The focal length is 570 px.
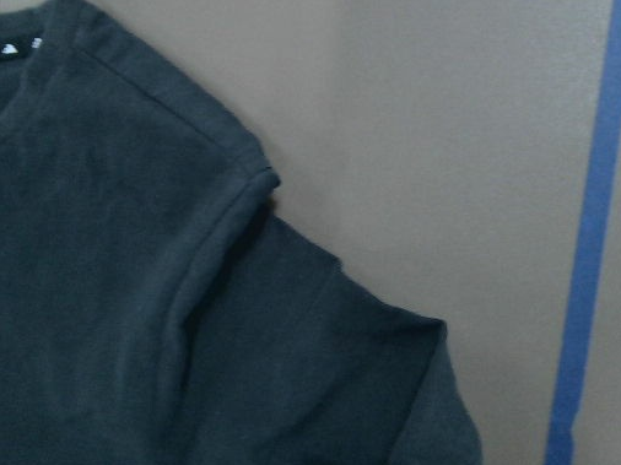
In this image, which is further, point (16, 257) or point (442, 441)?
point (16, 257)

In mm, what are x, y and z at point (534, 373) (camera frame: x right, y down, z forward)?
(87, 55, 220)

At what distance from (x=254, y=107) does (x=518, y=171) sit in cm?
11.9

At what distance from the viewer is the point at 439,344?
221 millimetres

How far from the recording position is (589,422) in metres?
0.213

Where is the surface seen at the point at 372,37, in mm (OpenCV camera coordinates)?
(27, -86, 246)

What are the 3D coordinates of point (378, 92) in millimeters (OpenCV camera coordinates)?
(30, -61, 244)

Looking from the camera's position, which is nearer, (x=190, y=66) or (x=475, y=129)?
(x=475, y=129)

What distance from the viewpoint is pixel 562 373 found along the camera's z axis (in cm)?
21.7

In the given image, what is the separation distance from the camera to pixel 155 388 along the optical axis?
0.788 ft

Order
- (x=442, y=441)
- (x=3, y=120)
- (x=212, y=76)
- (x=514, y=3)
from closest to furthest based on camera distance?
(x=442, y=441) → (x=514, y=3) → (x=212, y=76) → (x=3, y=120)

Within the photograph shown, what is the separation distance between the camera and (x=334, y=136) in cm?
24.7

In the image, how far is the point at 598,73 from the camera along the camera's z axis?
0.725 feet

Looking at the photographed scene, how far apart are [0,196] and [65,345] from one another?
8.4 centimetres

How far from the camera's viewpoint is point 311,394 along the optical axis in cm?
23.0

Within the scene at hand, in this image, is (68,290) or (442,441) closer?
(442,441)

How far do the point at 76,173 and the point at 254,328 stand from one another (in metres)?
0.117

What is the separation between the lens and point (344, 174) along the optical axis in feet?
0.804

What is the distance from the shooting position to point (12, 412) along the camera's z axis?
0.872 ft

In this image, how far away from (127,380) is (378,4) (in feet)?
0.639

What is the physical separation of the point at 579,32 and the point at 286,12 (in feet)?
0.416

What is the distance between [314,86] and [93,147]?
0.110 m

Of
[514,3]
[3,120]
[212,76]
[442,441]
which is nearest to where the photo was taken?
[442,441]
